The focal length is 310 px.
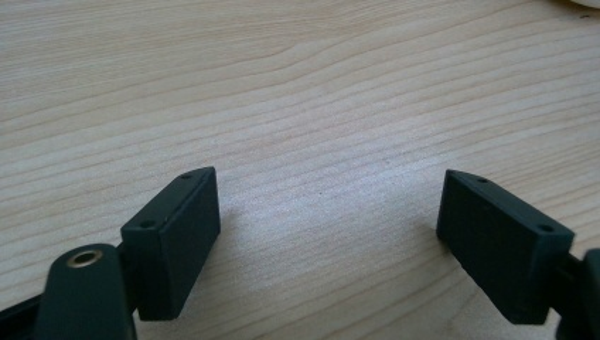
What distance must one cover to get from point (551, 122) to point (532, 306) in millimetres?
99

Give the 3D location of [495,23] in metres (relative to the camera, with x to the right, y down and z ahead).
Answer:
(0.102, -0.077, 0.159)

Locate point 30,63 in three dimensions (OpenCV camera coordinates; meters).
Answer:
(-0.126, -0.050, 0.143)

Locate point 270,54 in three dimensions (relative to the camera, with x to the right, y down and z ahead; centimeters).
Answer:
(-1.4, -5.5, 14.7)

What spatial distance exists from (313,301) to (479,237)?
0.051 meters

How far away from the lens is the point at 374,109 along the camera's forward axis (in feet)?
0.431

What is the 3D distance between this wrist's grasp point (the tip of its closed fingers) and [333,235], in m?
0.017

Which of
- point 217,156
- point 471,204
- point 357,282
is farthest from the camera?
point 217,156

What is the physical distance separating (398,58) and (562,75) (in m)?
0.076

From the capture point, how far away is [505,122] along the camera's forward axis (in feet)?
0.423

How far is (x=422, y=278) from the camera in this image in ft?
0.326

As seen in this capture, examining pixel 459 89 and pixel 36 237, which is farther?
pixel 459 89

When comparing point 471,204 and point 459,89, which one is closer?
point 471,204

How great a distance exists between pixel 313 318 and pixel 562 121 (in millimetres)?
131

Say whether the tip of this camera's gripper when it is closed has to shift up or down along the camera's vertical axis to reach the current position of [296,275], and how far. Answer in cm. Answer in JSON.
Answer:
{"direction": "down", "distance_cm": 2.7}

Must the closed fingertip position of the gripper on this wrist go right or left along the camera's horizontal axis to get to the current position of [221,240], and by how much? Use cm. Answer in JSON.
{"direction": "left", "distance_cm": 3.6}

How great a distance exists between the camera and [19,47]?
0.483 ft

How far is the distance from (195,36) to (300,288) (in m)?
0.129

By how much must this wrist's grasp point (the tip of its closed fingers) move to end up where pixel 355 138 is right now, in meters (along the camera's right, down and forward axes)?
(0.013, -0.020, 0.011)

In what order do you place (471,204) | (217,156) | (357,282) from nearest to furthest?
(471,204) < (357,282) < (217,156)

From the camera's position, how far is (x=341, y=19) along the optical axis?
16.0 cm

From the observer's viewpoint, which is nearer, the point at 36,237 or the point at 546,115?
the point at 36,237

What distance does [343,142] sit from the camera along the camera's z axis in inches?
4.86

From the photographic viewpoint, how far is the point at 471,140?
0.124m

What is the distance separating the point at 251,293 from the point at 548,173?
0.392 ft

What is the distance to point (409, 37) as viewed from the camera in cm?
15.3

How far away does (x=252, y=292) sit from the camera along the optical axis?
97 millimetres
